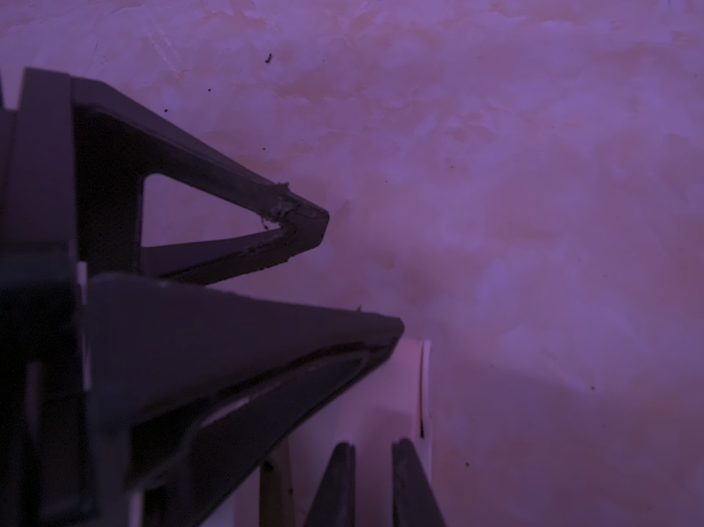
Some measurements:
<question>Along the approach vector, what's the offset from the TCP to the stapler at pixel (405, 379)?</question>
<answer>roughly 2.8 cm</answer>
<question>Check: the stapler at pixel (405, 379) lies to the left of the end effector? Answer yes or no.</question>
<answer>no</answer>
